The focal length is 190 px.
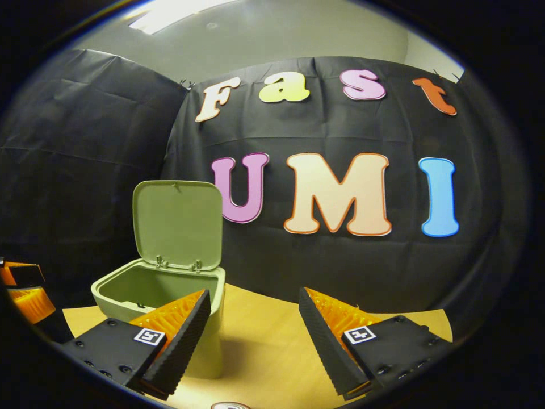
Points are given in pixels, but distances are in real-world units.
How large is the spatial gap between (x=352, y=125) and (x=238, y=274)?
888mm

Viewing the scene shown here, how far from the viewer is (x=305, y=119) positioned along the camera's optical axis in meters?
0.689

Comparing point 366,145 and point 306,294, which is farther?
point 366,145

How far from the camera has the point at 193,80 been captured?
1021mm

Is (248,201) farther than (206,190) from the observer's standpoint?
Yes

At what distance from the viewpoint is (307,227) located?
65.7 centimetres

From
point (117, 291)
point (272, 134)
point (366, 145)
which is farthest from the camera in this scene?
point (272, 134)

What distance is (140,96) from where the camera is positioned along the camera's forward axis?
65.4 cm

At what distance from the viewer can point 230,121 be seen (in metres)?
0.839

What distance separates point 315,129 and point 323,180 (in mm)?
244

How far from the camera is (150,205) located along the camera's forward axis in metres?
0.305

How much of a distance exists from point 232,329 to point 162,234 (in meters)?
0.431

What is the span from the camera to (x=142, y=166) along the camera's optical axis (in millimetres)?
795

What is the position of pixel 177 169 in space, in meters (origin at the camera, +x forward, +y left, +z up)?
(0.965, 0.562, 0.244)

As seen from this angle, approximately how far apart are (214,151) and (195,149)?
0.162m

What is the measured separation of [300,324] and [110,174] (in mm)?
1102

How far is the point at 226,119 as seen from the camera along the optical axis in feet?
2.792

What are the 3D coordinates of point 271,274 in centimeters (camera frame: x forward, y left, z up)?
(70.9, 0.1, -33.0)

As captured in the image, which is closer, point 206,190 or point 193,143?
point 206,190

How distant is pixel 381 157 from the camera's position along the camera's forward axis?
56.0 cm

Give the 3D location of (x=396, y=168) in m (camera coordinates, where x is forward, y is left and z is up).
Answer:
(0.540, -0.458, 0.151)

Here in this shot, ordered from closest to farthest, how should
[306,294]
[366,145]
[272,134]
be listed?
[306,294] → [366,145] → [272,134]

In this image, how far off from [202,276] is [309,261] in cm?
43.1
